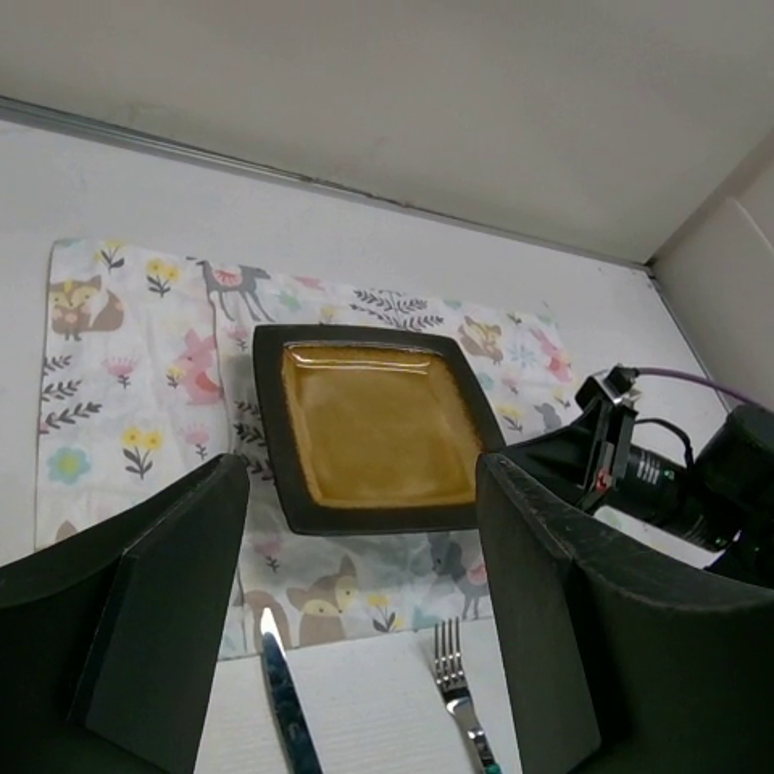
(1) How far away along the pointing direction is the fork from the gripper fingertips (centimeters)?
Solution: 4.6 centimeters ahead.
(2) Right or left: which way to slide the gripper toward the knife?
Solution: Left, judging by the image.
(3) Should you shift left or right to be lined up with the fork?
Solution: right
